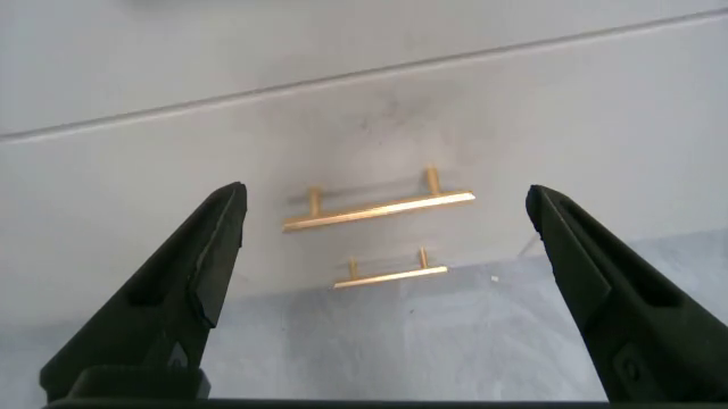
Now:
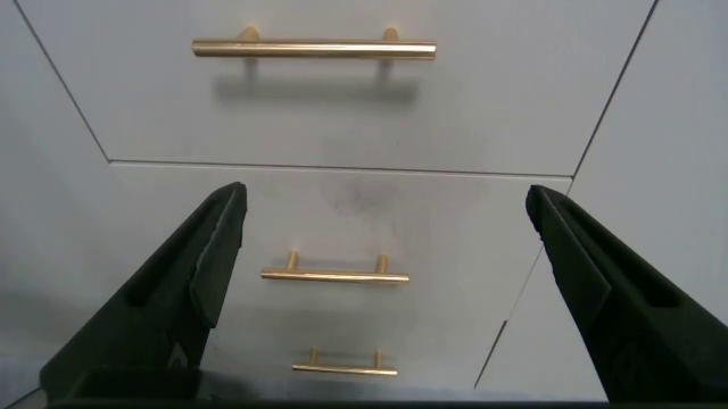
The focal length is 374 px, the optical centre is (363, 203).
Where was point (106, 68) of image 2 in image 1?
out of view
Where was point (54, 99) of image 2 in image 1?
out of view
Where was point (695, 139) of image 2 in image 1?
out of view
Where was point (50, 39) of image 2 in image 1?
out of view
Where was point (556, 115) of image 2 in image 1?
out of view
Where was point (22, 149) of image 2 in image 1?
out of view
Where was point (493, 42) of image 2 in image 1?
out of view
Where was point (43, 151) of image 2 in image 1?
out of view
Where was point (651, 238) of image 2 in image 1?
out of view
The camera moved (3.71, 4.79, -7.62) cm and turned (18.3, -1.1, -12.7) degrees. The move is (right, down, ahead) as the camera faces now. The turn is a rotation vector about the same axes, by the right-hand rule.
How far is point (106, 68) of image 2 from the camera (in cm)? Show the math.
In image 1: out of view, so can't triangulate
Depth ~ 24.1 cm
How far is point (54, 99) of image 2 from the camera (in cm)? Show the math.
In image 1: out of view, so can't triangulate
Depth ~ 26.0 cm
